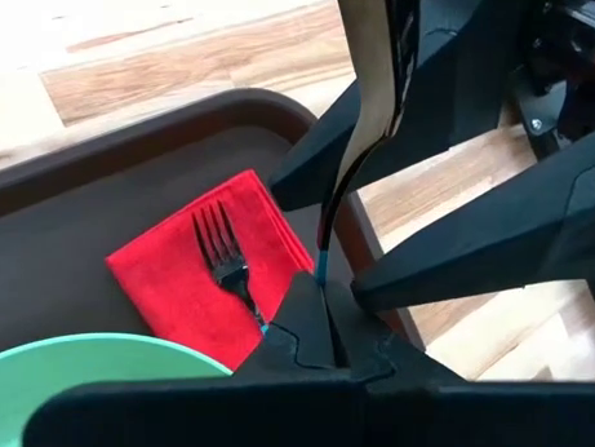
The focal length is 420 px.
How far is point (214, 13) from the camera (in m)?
0.305
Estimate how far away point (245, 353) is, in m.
0.286
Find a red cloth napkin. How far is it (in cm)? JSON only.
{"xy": [195, 314], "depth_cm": 27.7}
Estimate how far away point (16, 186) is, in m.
0.236
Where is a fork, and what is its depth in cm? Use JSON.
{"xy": [225, 259], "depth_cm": 28.6}
